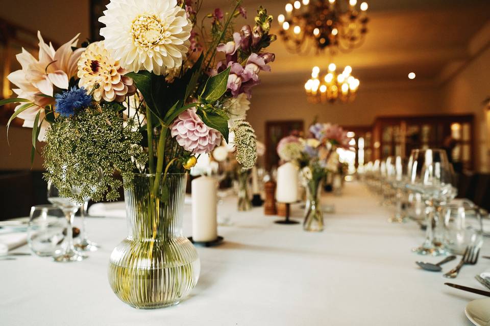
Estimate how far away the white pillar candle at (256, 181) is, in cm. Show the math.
Opposite edges: (255, 166), (256, 194)
Physical size ≈ 18.9 cm
Apparent size = √((256 − 255)² + (194 − 166)²) = 28 px
Focal length ≈ 360 px
Depth = focal length × physical size ÷ apparent size = 360 × 18.9 ÷ 28 = 243.0 cm
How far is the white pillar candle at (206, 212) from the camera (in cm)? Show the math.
Opposite edges: (204, 176), (203, 242)
Physical size ≈ 21.6 cm
Apparent size = √((204 − 203)² + (242 − 176)²) = 66 px
Depth = focal length × physical size ÷ apparent size = 360 × 21.6 ÷ 66 = 117.8 cm
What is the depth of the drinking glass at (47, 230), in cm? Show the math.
Opposite edges: (47, 204), (47, 256)
Physical size ≈ 15.4 cm
Apparent size = 256 − 204 = 52 px
Depth = focal length × physical size ÷ apparent size = 360 × 15.4 ÷ 52 = 106.6 cm
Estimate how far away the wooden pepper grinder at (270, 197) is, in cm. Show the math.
Opposite edges: (269, 180), (270, 215)
Physical size ≈ 18.8 cm
Apparent size = √((270 − 269)² + (215 − 180)²) = 35 px
Depth = focal length × physical size ÷ apparent size = 360 × 18.8 ÷ 35 = 193.4 cm
